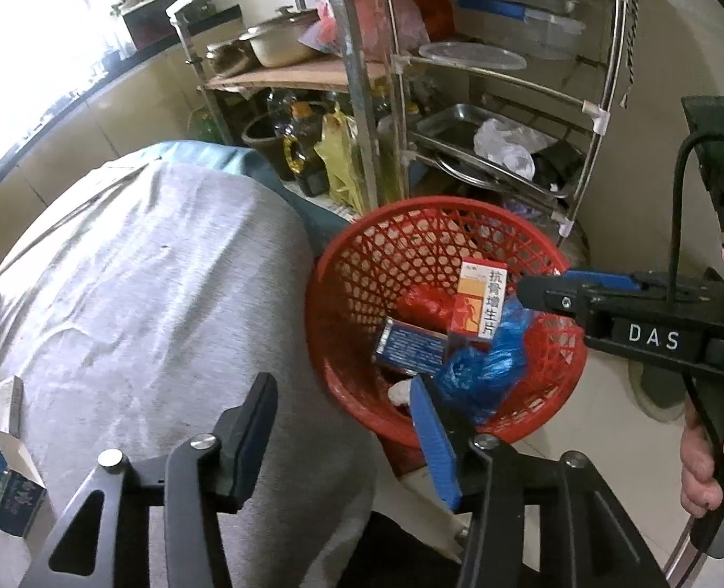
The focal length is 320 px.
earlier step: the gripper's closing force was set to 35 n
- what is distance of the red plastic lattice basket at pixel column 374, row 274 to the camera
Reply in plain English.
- As far as I can tell, the red plastic lattice basket at pixel column 374, row 274 is 340 mm from the camera.
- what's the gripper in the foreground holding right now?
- nothing, its jaws are open
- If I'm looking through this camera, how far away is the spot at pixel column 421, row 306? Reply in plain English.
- The distance from the camera to the spot at pixel column 421, row 306 is 353 mm.
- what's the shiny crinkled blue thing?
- a blue plastic bag
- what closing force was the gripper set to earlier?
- the closing force was set to 35 n.
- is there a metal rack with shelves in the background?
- yes, there is
